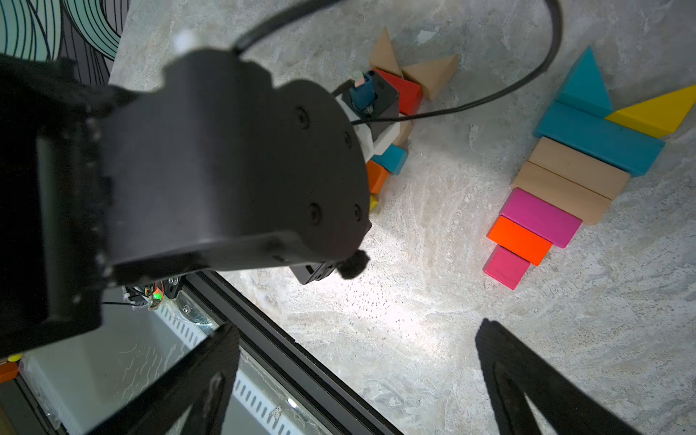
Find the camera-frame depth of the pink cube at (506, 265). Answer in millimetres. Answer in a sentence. Looking through the camera, the pink cube at (506, 265) is about 243mm away.
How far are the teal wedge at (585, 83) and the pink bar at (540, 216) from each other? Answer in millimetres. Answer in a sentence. The straight-line distance between the teal wedge at (585, 83) and the pink bar at (540, 216) is 114mm.
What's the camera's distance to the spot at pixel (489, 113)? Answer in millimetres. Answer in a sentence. Relative to the camera, the spot at pixel (489, 113) sits at a depth of 263mm.
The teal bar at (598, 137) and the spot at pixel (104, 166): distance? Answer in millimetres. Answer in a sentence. The vector from the teal bar at (598, 137) to the spot at pixel (104, 166) has a length of 332mm.
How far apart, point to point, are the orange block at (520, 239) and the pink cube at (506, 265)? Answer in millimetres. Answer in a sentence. Measured point to point, the orange block at (520, 239) and the pink cube at (506, 265) are 27mm apart.
